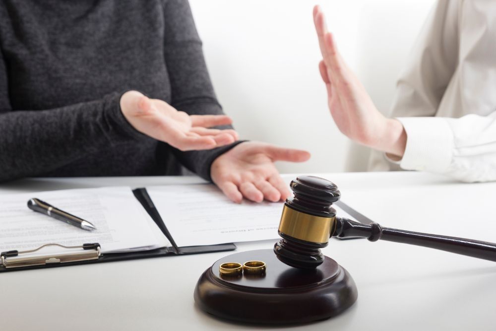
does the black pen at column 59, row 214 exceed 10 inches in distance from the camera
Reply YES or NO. YES
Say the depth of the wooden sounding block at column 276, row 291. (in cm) Depth: 55.2 centimeters.
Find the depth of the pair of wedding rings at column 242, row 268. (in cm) That's 58.1 centimeters.
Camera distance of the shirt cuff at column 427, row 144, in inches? Around 38.4 inches.
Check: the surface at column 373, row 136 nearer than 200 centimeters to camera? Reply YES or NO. YES
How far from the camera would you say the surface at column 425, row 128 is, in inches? It's about 38.7 inches away.
